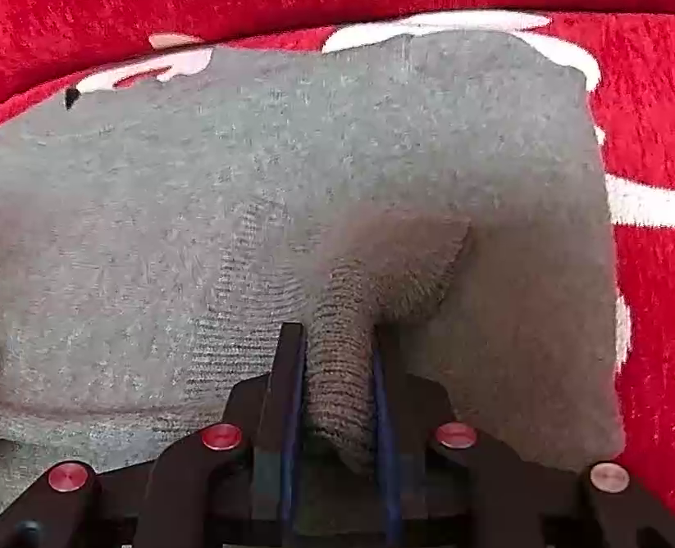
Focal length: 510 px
What's the camera depth reading for the surface at (533, 148)? Round it.
=> 0.15m
How far away from the viewer does the surface at (500, 139) sit? Round it.
=> 0.16m
Judging by depth only, is the surface at (470, 266) nearer to the viewer than the surface at (544, 150)?
=> Yes
I need to know which is nearer the camera, the surface at (47, 0) or the surface at (475, 198).
=> The surface at (475, 198)
